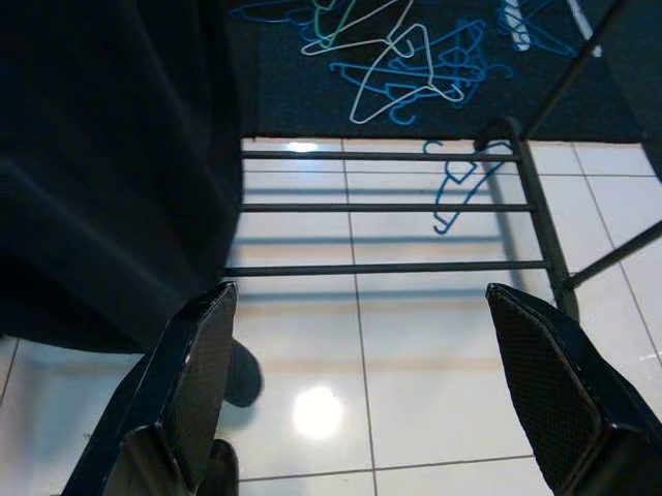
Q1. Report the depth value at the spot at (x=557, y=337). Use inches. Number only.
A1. 3.2

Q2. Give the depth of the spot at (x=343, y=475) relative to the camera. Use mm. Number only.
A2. 650

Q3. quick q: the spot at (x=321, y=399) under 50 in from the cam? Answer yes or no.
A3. Yes.

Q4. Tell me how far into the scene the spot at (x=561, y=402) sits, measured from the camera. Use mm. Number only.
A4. 78

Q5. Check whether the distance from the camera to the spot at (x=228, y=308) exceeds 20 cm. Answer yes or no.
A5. No.

